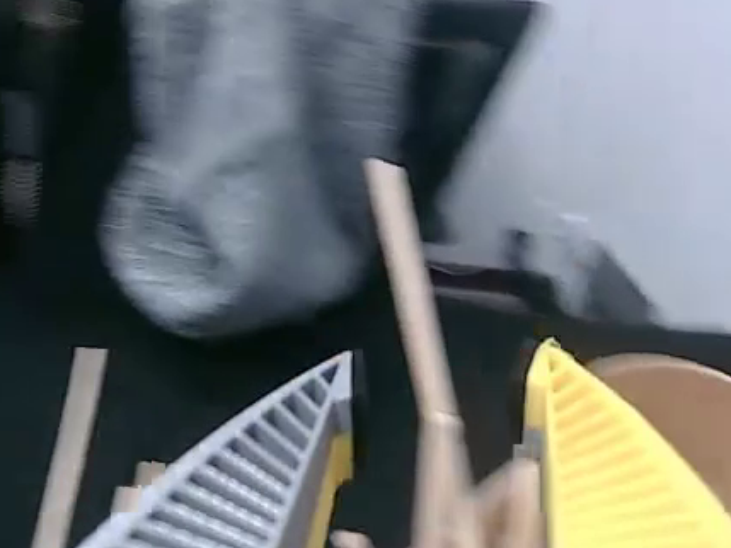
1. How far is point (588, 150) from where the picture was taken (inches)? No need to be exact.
roughly 57 inches
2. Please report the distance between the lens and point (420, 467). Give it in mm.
roughly 450 millimetres
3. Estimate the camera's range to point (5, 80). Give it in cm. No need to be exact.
roughly 53 centimetres
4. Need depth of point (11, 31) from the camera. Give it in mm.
roughly 500 millimetres
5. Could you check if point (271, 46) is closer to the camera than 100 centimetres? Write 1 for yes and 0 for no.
1
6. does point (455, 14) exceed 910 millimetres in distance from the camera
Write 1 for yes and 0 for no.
0
